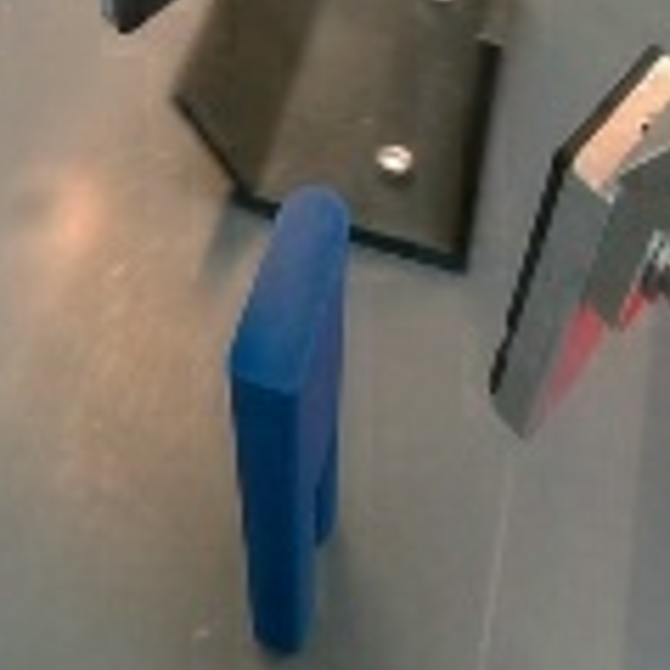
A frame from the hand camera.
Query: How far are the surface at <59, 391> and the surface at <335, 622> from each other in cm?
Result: 11 cm.
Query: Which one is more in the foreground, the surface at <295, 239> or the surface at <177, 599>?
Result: The surface at <295, 239>.
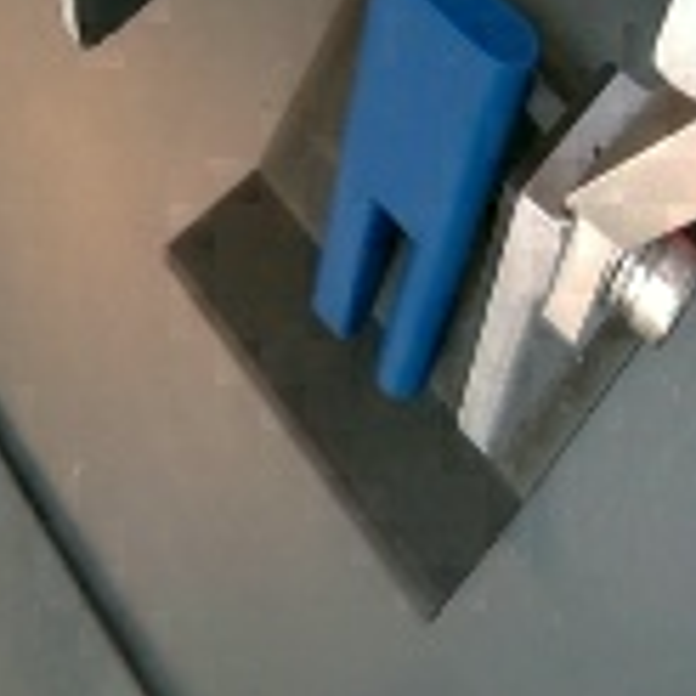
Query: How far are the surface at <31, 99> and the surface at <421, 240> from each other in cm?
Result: 20 cm.
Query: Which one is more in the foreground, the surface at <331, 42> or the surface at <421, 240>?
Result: The surface at <421, 240>.
